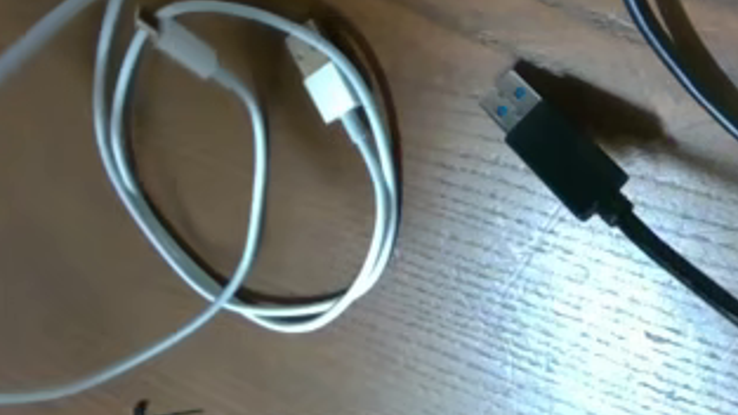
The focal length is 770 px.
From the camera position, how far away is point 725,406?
0.617 feet

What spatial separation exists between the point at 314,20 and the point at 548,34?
0.065 metres

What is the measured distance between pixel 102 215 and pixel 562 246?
0.170 m

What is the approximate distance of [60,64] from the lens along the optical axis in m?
0.269

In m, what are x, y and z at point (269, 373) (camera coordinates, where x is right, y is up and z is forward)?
(-0.033, -0.058, 0.272)

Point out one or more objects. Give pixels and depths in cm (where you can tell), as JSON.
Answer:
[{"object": "plug", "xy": [555, 147], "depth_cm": 17.3}, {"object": "white cable", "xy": [291, 310]}]

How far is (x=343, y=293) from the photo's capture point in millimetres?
241

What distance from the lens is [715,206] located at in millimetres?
172

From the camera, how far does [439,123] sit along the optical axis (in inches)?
7.98

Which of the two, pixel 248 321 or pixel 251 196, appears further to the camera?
pixel 248 321

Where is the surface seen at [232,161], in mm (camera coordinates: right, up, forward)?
(-41, 14, 245)

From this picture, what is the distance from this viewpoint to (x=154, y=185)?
26.7 cm

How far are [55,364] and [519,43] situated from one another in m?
0.249

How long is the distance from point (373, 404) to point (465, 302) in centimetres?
5.6

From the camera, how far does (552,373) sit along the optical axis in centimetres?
21.2

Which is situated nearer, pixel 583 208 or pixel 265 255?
pixel 583 208

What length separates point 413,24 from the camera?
0.197 meters

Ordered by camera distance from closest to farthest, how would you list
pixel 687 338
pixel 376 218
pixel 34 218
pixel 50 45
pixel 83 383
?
pixel 687 338
pixel 376 218
pixel 50 45
pixel 34 218
pixel 83 383
